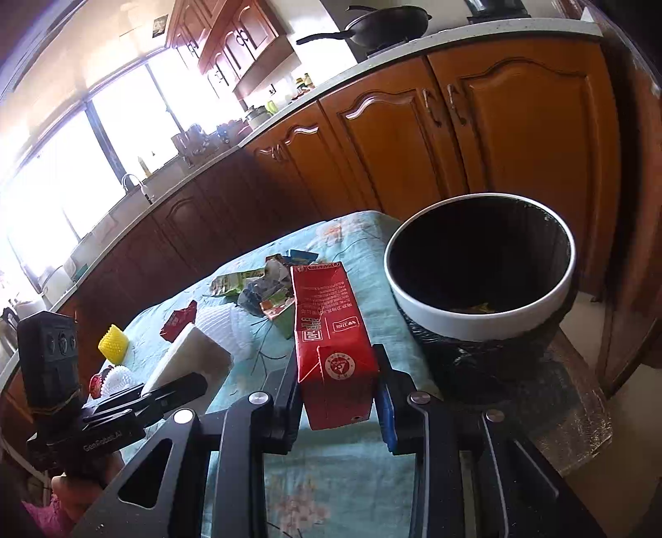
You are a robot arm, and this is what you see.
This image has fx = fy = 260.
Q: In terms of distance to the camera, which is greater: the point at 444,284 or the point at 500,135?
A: the point at 500,135
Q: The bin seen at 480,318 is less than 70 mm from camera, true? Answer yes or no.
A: no
